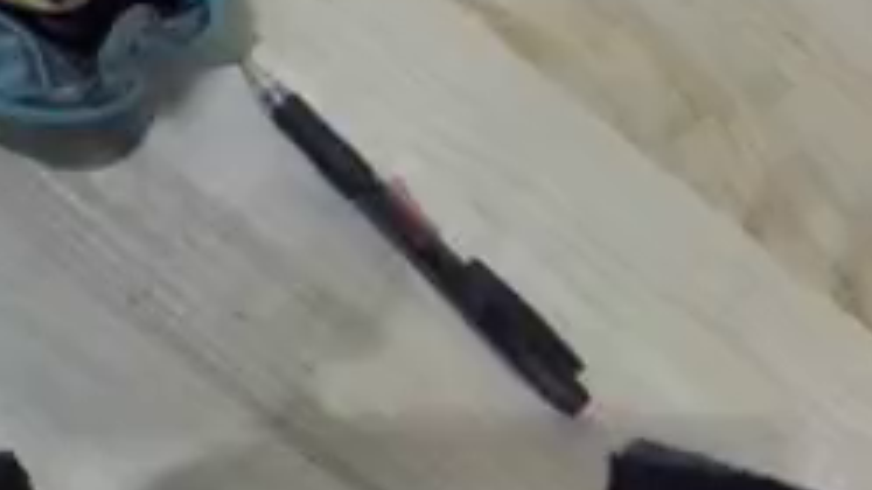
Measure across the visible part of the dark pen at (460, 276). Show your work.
Real size ≈ 14.4 cm
Edges: (246, 62), (587, 403)
Size in the image = √((587 - 246)² + (403 - 62)²) = 482 px
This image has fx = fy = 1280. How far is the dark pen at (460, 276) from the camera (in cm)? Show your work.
Depth = focal length × real size / size in the image = 1280 × 14.4 / 482 = 38.2 cm
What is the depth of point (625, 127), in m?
0.39
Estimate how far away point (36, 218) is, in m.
0.38
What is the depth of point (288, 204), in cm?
38.5
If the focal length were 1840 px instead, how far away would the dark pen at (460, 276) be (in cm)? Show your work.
Depth = focal length × real size / size in the image = 1840 × 14.4 / 482 = 55.0 cm
